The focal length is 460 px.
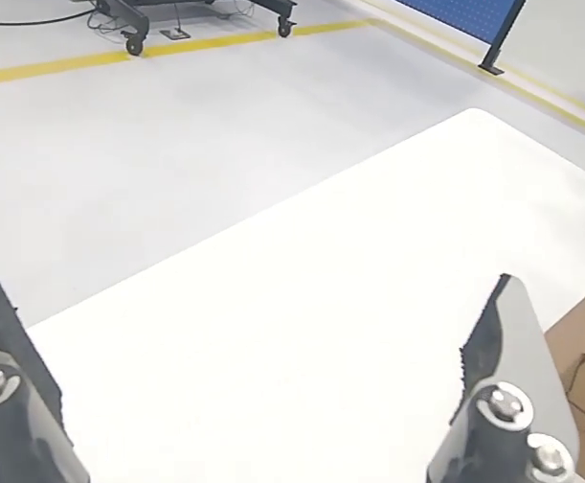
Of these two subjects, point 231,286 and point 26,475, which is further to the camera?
point 231,286

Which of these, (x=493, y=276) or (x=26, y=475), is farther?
(x=493, y=276)

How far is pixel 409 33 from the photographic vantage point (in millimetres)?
3314

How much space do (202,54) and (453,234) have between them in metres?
1.98

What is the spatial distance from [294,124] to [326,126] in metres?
0.14

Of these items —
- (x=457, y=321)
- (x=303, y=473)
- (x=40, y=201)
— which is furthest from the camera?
(x=40, y=201)

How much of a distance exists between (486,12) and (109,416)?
3443 millimetres

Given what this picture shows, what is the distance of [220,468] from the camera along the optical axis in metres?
0.24

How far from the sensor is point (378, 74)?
2559 millimetres

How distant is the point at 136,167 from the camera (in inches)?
55.89

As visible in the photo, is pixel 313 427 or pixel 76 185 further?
pixel 76 185

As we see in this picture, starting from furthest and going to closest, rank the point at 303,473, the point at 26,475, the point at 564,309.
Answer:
1. the point at 564,309
2. the point at 303,473
3. the point at 26,475

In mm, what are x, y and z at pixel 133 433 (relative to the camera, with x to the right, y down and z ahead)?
(-86, 105, 240)

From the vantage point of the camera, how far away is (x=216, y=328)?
12.13 inches

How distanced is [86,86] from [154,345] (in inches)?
67.55

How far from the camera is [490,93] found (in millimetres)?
2820

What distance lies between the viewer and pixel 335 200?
47.5 cm

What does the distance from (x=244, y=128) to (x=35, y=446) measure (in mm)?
1753

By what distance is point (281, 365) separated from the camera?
0.997ft

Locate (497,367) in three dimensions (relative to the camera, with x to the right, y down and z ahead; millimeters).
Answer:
(41, 25, 94)

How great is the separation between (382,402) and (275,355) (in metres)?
0.08

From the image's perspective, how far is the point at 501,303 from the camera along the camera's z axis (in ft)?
0.35

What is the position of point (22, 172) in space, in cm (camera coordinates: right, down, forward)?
(-78.4, -20.3, 126.8)
